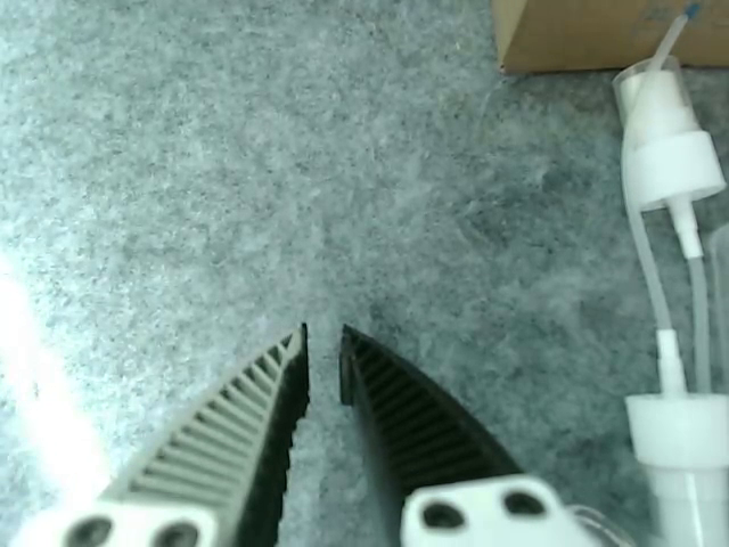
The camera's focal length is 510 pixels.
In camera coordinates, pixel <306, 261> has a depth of 162 mm.
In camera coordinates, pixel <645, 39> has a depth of 157 mm.
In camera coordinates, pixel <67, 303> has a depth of 164 mm.
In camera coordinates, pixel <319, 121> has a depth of 171 mm.
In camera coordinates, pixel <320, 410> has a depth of 154 mm.
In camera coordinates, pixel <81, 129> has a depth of 175 mm.
